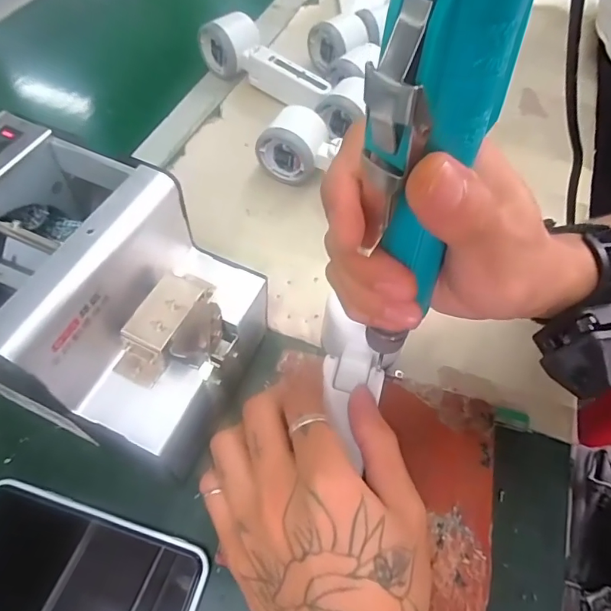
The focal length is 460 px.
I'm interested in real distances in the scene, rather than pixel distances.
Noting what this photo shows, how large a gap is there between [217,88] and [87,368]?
38.3 cm

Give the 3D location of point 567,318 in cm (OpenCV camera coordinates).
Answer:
(14.3, 0.6, 25.3)

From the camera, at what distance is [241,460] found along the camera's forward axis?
244 millimetres

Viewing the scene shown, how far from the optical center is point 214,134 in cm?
47.3

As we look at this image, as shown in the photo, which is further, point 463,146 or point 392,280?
point 392,280

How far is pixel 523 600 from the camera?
0.951 ft

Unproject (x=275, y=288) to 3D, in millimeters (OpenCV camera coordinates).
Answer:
(-25, -16, 388)

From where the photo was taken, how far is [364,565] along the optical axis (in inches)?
8.23

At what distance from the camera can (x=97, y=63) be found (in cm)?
122.3

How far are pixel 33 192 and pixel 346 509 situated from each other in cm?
24.7

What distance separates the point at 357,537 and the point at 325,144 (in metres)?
0.33

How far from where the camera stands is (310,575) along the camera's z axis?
0.21 meters

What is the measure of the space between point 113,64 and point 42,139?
120.1 centimetres

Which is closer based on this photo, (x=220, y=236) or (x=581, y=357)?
(x=581, y=357)

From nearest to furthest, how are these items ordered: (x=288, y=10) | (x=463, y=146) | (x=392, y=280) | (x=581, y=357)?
(x=463, y=146), (x=392, y=280), (x=581, y=357), (x=288, y=10)

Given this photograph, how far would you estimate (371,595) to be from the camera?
207mm

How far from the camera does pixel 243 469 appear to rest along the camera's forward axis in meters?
0.24

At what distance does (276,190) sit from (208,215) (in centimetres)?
7.4

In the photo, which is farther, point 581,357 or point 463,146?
point 581,357

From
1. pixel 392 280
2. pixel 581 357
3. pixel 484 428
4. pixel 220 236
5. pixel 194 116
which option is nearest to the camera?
pixel 392 280

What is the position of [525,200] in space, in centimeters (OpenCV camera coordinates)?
(9.1, -4.4, 18.7)

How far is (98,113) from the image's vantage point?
1.33 meters

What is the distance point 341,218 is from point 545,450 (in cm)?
26.2
